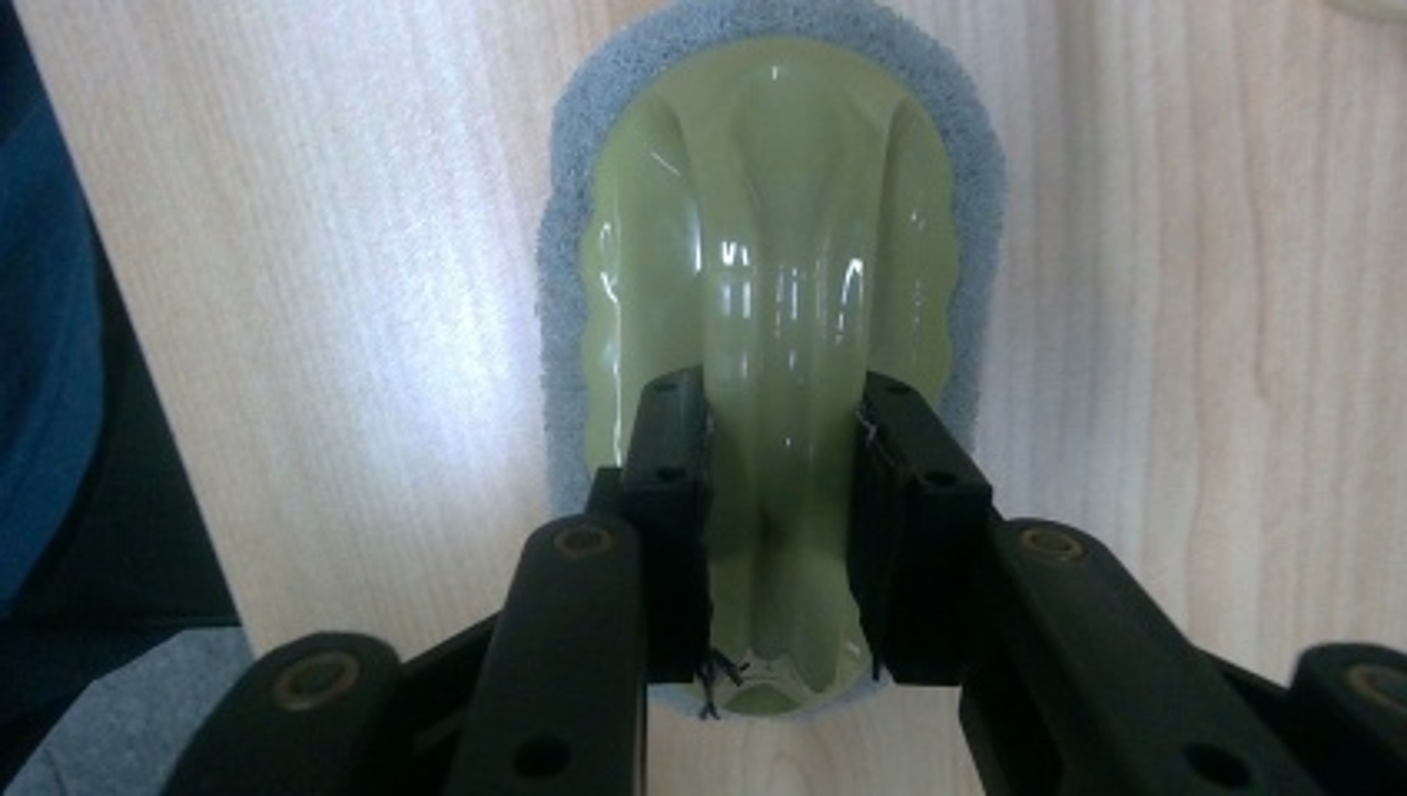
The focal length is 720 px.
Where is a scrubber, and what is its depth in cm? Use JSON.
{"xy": [774, 217], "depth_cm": 8.7}
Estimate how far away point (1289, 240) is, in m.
0.165
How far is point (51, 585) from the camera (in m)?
0.230
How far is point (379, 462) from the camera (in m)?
0.168
